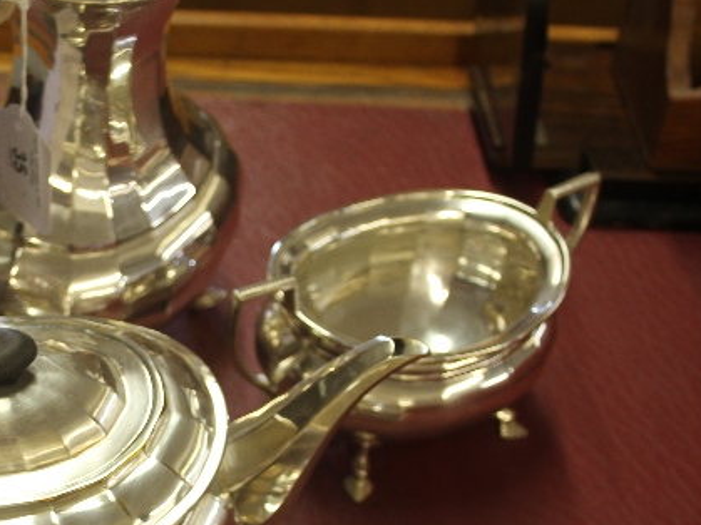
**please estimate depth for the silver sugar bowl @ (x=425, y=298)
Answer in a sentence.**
I'd estimate 0.853 m.

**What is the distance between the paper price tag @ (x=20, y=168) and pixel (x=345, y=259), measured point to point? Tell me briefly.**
Looks like 0.134 m.

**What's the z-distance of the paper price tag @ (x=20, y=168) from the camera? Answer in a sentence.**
It's about 0.791 m away.

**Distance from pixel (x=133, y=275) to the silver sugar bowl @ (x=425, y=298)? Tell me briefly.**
0.119 m

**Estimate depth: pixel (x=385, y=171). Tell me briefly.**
0.973 m or so.

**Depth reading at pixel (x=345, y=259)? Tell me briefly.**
Depth: 0.850 m.

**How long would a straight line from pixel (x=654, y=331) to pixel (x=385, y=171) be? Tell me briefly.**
Close to 0.140 m.

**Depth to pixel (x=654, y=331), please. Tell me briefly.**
Estimated at 0.899 m.

